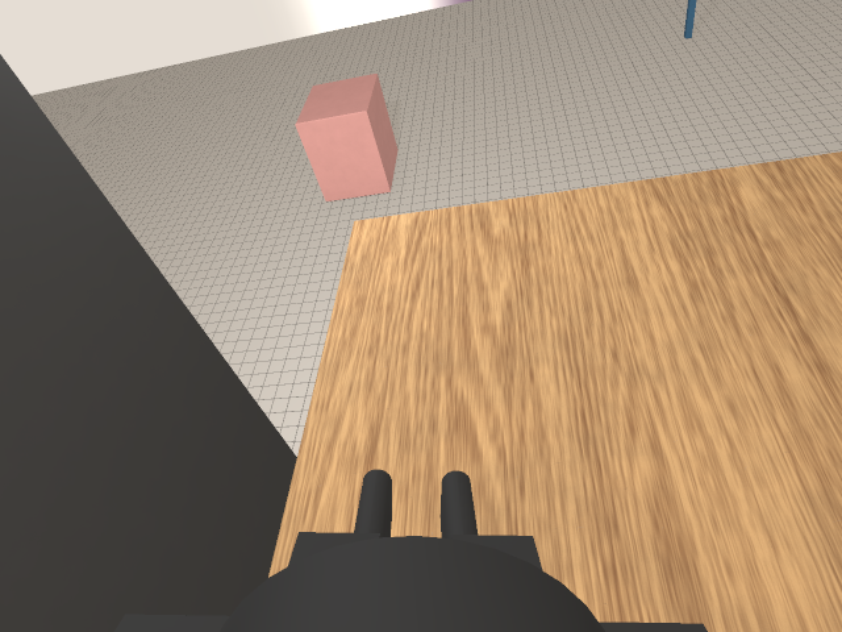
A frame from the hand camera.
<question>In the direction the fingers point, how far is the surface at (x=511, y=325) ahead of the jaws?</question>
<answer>38.7cm</answer>
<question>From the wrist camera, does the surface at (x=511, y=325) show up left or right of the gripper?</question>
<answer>right</answer>
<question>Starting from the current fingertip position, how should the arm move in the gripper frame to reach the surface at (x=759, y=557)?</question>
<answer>22.6cm right, 16.3cm down and 16.3cm forward</answer>
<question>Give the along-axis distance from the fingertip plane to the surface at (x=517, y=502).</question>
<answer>22.6cm</answer>
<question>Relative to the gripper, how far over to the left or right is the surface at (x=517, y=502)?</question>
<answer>7.6cm right</answer>
